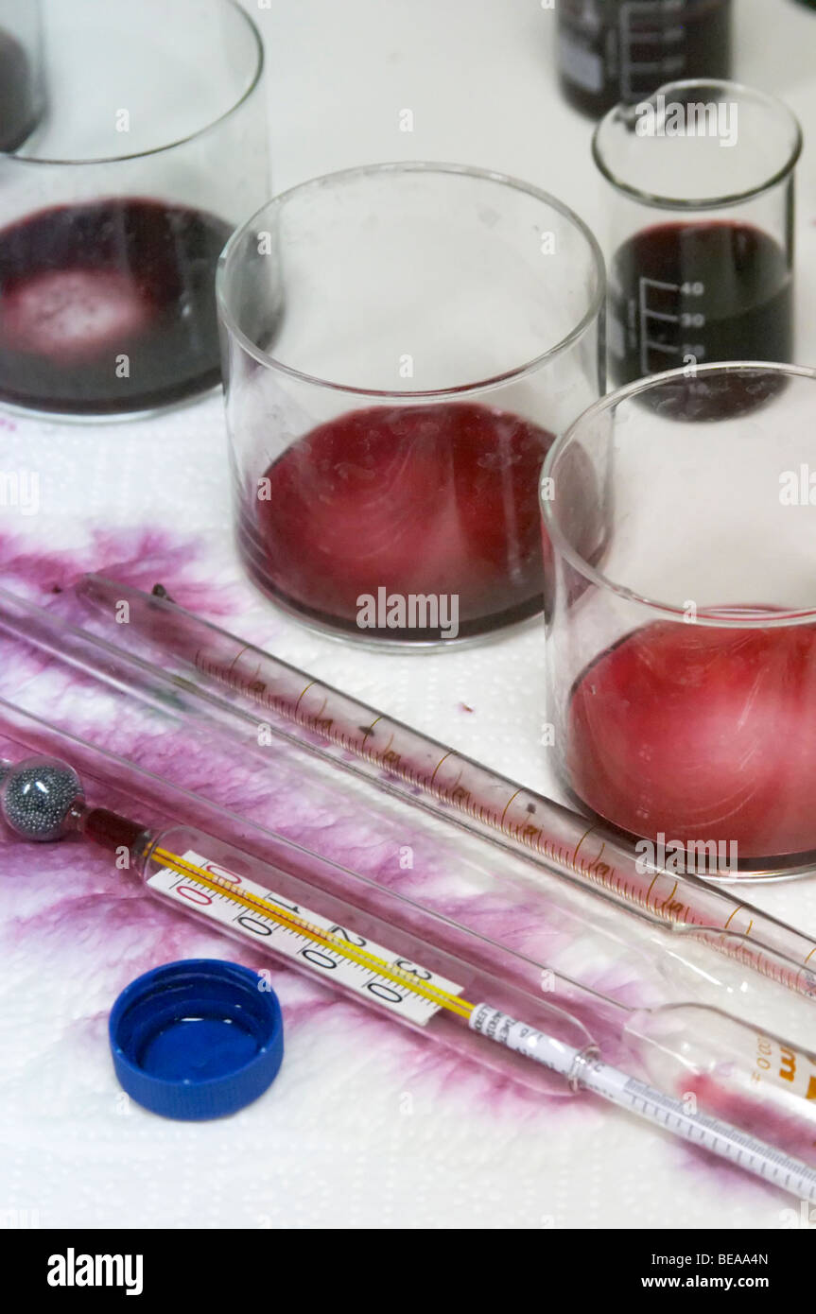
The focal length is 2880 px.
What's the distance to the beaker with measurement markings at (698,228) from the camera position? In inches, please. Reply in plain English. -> In camera coordinates, the beaker with measurement markings at (698,228) has a depth of 24 inches.
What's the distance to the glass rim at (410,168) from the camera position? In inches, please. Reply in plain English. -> In camera coordinates, the glass rim at (410,168) has a depth of 24 inches.
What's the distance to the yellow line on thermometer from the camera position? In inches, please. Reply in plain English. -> In camera coordinates, the yellow line on thermometer has a depth of 20 inches.
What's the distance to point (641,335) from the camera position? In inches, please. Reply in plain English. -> In camera coordinates, point (641,335) has a depth of 24 inches.
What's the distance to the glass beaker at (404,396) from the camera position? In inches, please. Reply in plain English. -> In camera coordinates, the glass beaker at (404,396) has a depth of 21 inches.
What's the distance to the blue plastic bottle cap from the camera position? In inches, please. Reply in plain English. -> In camera coordinates, the blue plastic bottle cap has a depth of 20 inches.
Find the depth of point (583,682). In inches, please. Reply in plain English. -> The image puts point (583,682) at a depth of 21 inches.
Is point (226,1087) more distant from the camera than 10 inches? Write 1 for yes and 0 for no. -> 1
